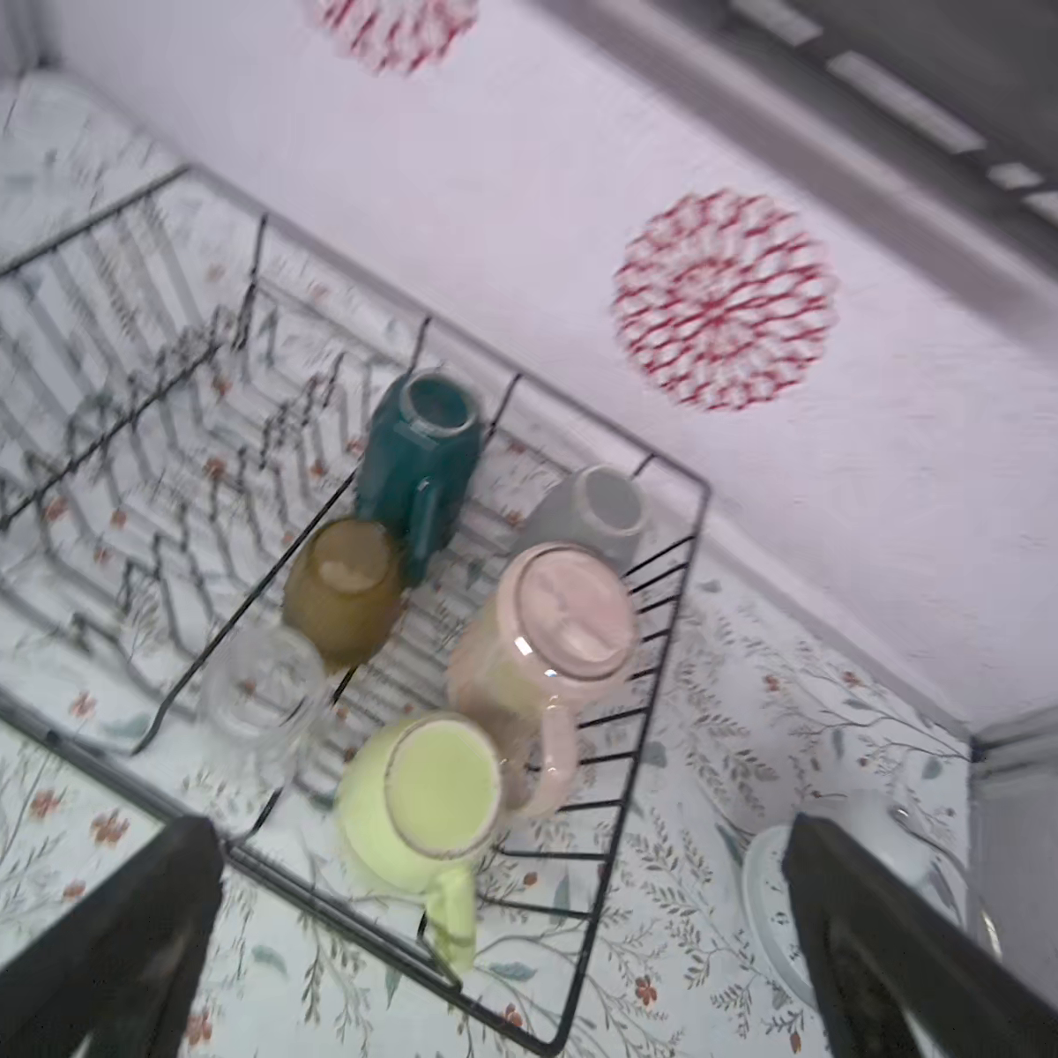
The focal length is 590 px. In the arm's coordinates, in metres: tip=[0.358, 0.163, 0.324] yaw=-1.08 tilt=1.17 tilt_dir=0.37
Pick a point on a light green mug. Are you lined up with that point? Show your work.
Light green mug: pixel (420, 784)
Going straight down, the gripper lands at: (348, 985)
Error right in the image ≈ 0.012 m
Error up in the image ≈ 0.065 m
Image right, in the arm's axes = (cos(yaw), sin(yaw)) = (cos(-1.08), sin(-1.08)) = (0.471, -0.882)
Image up, in the arm's axes = (-sin(yaw), cos(yaw)) = (0.882, 0.471)
Move = error right * image right + error up * image up = 0.012 * (0.471, -0.882) + 0.065 * (0.882, 0.471) = (0.063, 0.020) m
New position = tip + move = (0.358, 0.163) + (0.063, 0.020) = (0.421, 0.183) m
Distance to move = sqrt(0.063^2 + 0.020^2) = 0.066 m
Lined up (within 0.02 m)? 0.066 >= 0.02, so no
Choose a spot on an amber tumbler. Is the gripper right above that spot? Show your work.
Amber tumbler: pixel (345, 578)
Going straight down, the gripper lands at: (348, 985)
Error right in the image ≈ -0.041 m
Error up in the image ≈ 0.168 m
Image right, in the arm's axes = (cos(yaw), sin(yaw)) = (cos(-1.08), sin(-1.08)) = (0.471, -0.882)
Image up, in the arm's axes = (-sin(yaw), cos(yaw)) = (0.882, 0.471)
Move = error right * image right + error up * image up = -0.041 * (0.471, -0.882) + 0.168 * (0.882, 0.471) = (0.129, 0.115) m
New position = tip + move = (0.358, 0.163) + (0.129, 0.115) = (0.487, 0.278) m
Distance to move = sqrt(0.129^2 + 0.115^2) = 0.173 m
Lined up (within 0.02 m)? 0.173 >= 0.02, so no
